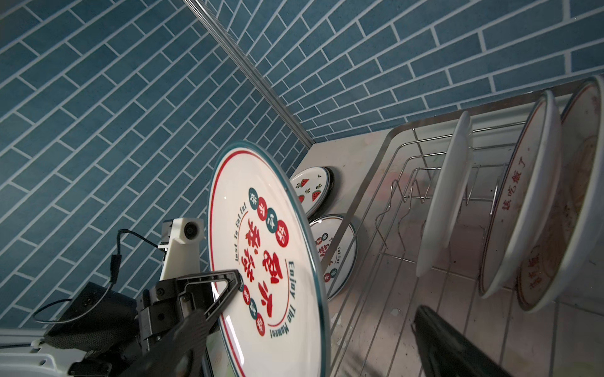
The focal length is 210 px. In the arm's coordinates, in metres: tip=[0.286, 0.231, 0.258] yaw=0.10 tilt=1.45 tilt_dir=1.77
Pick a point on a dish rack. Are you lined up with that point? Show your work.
Dish rack: pixel (548, 342)
Spot straight below the gripper: (321, 329)
Gap right in the image ≈ 0.104 m
Gap up in the image ≈ 0.040 m, ignoring height (the point only appears below the landing spot because of the viewpoint)
Image right, in the arm's axes = (cos(yaw), sin(yaw)) = (cos(0.10), sin(0.10)) = (0.995, 0.100)
Image up, in the arm's axes = (-sin(yaw), cos(yaw)) = (-0.100, 0.995)
Move = gap right × image right + gap up × image up = 0.104 × (0.995, 0.100) + 0.040 × (-0.100, 0.995) = (0.099, 0.050) m
Goal = tip + move = (0.286, 0.231) + (0.099, 0.050) = (0.385, 0.281) m
Length of the move = √(0.099² + 0.050²) = 0.111 m
Lined up (within 0.02 m)? 0.111 ≥ 0.02, so no
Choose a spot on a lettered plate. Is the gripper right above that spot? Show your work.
Lettered plate: pixel (328, 221)
Spot straight below the gripper: (321, 329)
Gap right in the image ≈ -0.105 m, ignoring height (the point only appears right of the landing spot because of the viewpoint)
Gap up in the image ≈ 0.326 m
Image right, in the arm's axes = (cos(yaw), sin(yaw)) = (cos(0.10), sin(0.10)) = (0.995, 0.100)
Image up, in the arm's axes = (-sin(yaw), cos(yaw)) = (-0.100, 0.995)
Move = gap right × image right + gap up × image up = -0.105 × (0.995, 0.100) + 0.326 × (-0.100, 0.995) = (-0.137, 0.314) m
Goal = tip + move = (0.286, 0.231) + (-0.137, 0.314) = (0.149, 0.545) m
Length of the move = √((-0.137)² + 0.314²) = 0.343 m
Lined up (within 0.02 m)? 0.343 ≥ 0.02, so no
